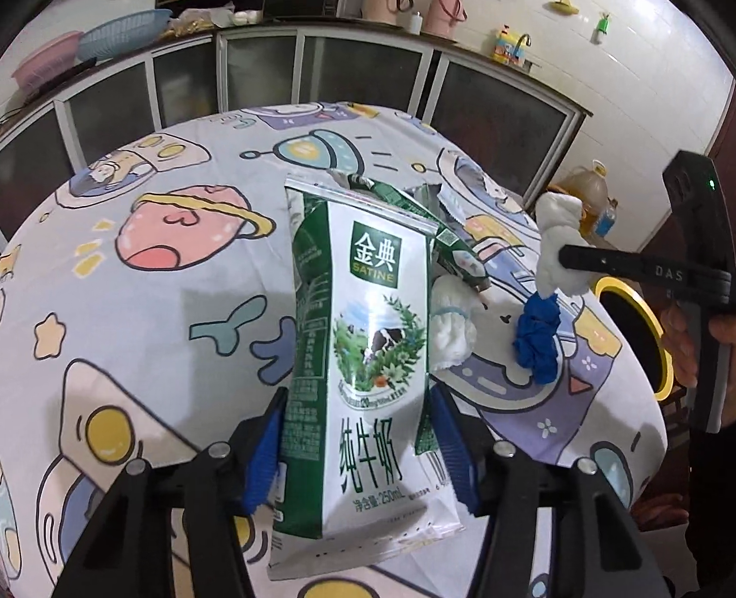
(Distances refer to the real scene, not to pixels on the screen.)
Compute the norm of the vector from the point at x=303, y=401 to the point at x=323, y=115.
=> approximately 557 mm
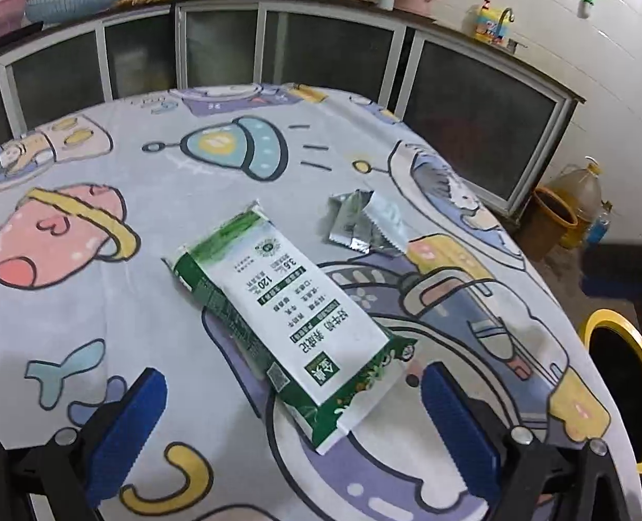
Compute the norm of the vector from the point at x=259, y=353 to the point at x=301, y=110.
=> approximately 395 mm
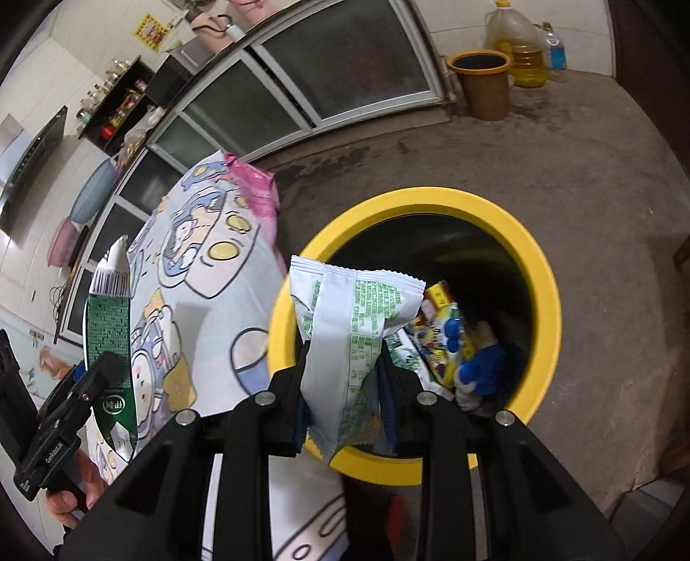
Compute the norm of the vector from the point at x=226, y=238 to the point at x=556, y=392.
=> approximately 770 mm
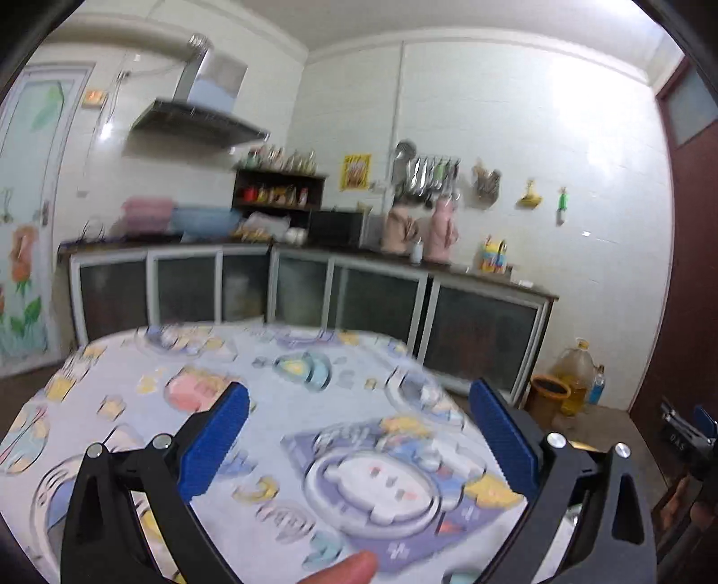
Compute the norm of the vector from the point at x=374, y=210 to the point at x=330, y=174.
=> approximately 555 mm
